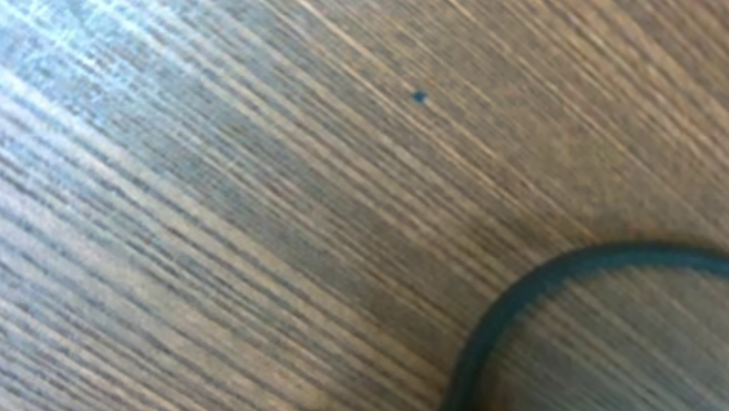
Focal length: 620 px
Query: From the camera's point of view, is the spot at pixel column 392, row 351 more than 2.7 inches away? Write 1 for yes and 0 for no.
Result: 1
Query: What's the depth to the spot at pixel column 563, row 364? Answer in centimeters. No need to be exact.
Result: 11 centimeters
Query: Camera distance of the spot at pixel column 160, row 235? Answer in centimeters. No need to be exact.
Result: 10 centimeters
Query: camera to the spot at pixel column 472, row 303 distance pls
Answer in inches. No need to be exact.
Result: 4 inches
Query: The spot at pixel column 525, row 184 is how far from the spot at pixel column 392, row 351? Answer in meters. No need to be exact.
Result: 0.04 meters
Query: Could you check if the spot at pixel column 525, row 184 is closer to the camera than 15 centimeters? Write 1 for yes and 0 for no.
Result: 1
